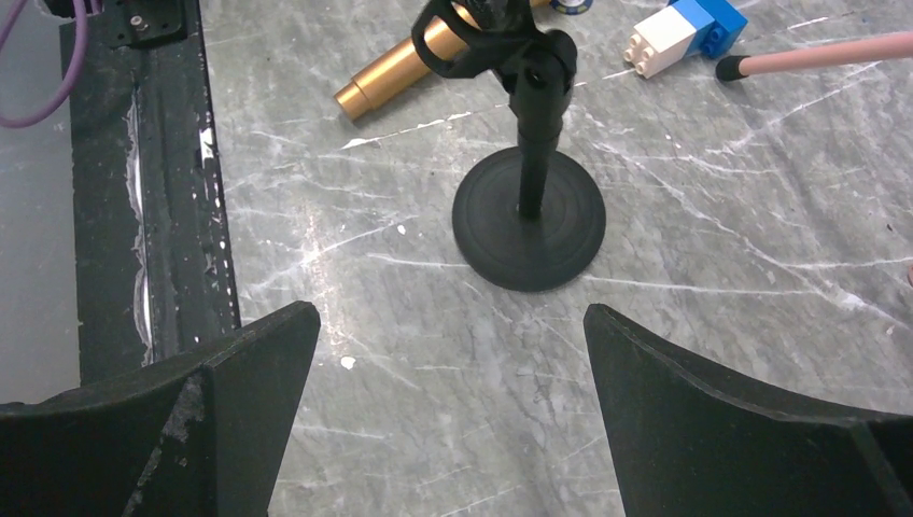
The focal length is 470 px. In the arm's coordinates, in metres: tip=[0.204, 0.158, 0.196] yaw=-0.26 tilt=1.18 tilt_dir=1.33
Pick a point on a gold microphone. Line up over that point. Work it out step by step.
Gold microphone: pixel (397, 69)
Spot straight below the gripper: (470, 366)
Error right in the image: about -0.057 m
Error up in the image: about 0.231 m
Image right, in the arm's axes = (cos(yaw), sin(yaw)) = (cos(-0.26), sin(-0.26)) = (0.966, -0.257)
Image up, in the arm's axes = (-sin(yaw), cos(yaw)) = (0.257, 0.966)
Move = error right * image right + error up * image up = -0.057 * (0.966, -0.257) + 0.231 * (0.257, 0.966) = (0.004, 0.238) m
Goal = tip + move = (0.204, 0.158) + (0.004, 0.238) = (0.208, 0.396) m
Length of the move = sqrt(0.004^2 + 0.238^2) = 0.238 m
Already lined up (within 0.02 m)? 0.238 >= 0.02, so no
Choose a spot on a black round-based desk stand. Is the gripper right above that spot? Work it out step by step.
Black round-based desk stand: pixel (531, 252)
Spot straight below the gripper: (470, 366)
Error right in the image: about 0.045 m
Error up in the image: about 0.079 m
Image right, in the arm's axes = (cos(yaw), sin(yaw)) = (cos(-0.26), sin(-0.26)) = (0.966, -0.257)
Image up, in the arm's axes = (-sin(yaw), cos(yaw)) = (0.257, 0.966)
Move = error right * image right + error up * image up = 0.045 * (0.966, -0.257) + 0.079 * (0.257, 0.966) = (0.064, 0.065) m
Goal = tip + move = (0.204, 0.158) + (0.064, 0.065) = (0.268, 0.223) m
Length of the move = sqrt(0.064^2 + 0.065^2) = 0.091 m
Lined up (within 0.02 m)? 0.091 >= 0.02, so no
